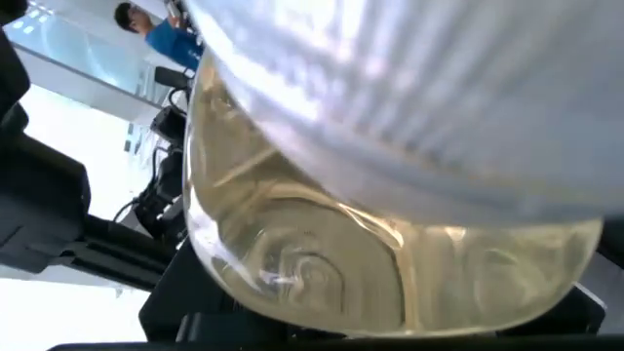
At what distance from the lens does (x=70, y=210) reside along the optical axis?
0.839 ft

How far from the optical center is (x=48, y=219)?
0.247 metres

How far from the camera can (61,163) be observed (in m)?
0.253

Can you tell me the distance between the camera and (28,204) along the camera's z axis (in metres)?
0.235

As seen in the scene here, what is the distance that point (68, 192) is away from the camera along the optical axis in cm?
25.3

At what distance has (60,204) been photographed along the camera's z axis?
250 mm
